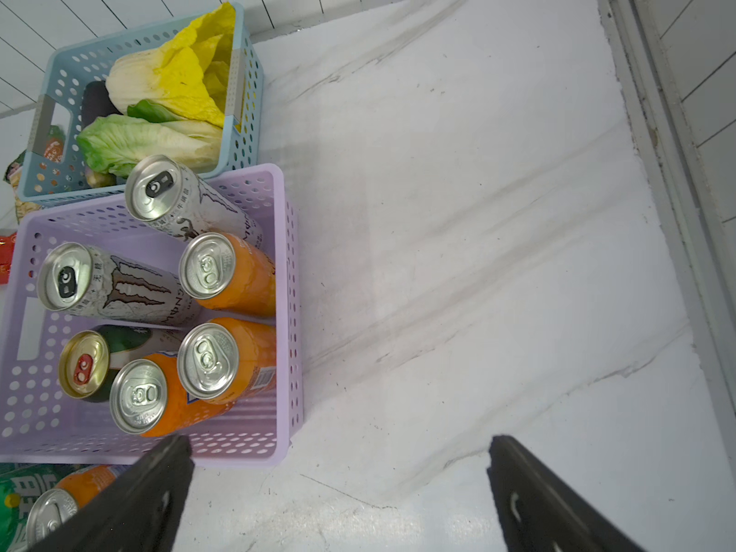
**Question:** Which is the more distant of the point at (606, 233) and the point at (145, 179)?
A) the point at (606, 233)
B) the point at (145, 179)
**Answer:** A)

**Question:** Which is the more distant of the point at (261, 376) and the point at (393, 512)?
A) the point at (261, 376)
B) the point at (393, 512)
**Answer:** B)

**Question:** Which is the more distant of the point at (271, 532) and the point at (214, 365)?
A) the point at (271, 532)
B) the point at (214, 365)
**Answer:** A)

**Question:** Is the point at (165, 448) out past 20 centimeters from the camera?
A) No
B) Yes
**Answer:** A)

